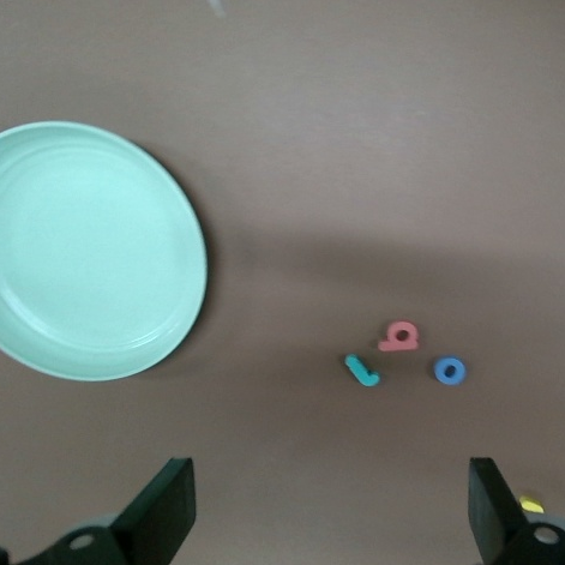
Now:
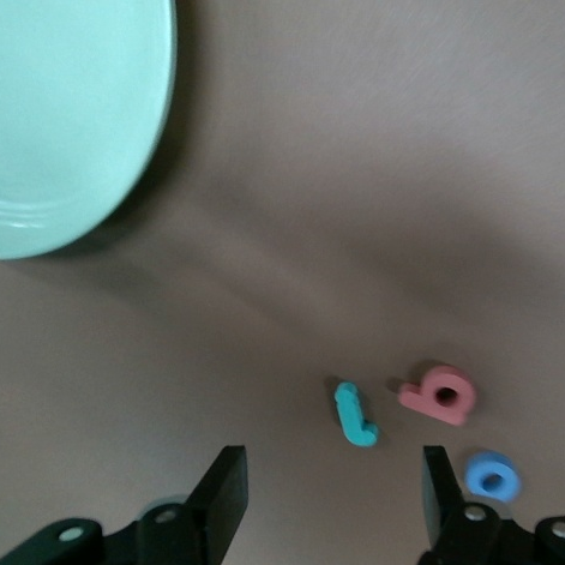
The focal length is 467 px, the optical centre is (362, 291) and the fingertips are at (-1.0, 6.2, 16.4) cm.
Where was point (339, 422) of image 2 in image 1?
[355, 377]
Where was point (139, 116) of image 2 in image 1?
[191, 255]
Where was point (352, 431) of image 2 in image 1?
[364, 379]
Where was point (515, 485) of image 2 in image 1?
[462, 367]
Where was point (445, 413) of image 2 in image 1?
[406, 344]
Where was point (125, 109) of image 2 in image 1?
[182, 256]
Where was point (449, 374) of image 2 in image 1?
[398, 323]
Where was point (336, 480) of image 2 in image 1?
[369, 413]
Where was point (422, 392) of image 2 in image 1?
[389, 339]
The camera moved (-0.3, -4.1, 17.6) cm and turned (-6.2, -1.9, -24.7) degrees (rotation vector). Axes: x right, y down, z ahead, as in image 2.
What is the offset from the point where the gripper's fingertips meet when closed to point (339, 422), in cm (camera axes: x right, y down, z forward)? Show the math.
Match in image 1: (355, 377)
Lens distortion: small
Without the rotation = (355, 377) rotated by (6.2, 1.9, 24.7) degrees = (346, 320)
Parallax in y = 320 - 422 = -102 px
Pixels from centre = 320 - 291 = 29 px
Depth = (focal length * move down - pixels from centre * move ahead) / parallax = (467 * (-4.1) - 29 * 17.6) / (-102) = (-1914.7 - 510.4) / (-102) = -2425.1 / (-102) = 23.8 cm
Right of the camera = (x - centre x) * depth / focal length = (339 - 362) * 23.8 / 467 = -1.2 cm
Down from the camera = (y - centre y) * depth / focal length = (422 - 291) * 23.8 / 467 = 6.7 cm
Offset = (right, down, depth) - fingertips = (-1.2, 6.7, 23.8) - (-1.0, 6.2, 16.4) = (-0.2, 0.5, 7.4) cm
Between the fingers? no
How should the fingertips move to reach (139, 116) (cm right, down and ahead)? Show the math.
Match in image 1: (191, 255)
Lens distortion: small
Without the rotation = (191, 255) rotated by (6.2, 1.9, 24.7) degrees = (246, 140)
Parallax in x = 246 - 139 = 107 px
Pixels from centre = 246 - 362 = -116 px
Depth = (focal length * move right - pixels from centre * move ahead) / parallax = (467 * (-0.3) - (-116) * 17.6) / 107 = (-140.1 - (-2041.6)) / 107 = 1901.5 / 107 = 17.8 cm
Right of the camera ≈ -8.6 cm
Down from the camera ≈ -6.8 cm
Offset = (right, down, depth) - fingertips = (-8.6, -6.8, 17.8) - (-1.0, 6.2, 16.4) = (-7.6, -13.0, 1.4) cm
Between the fingers? no
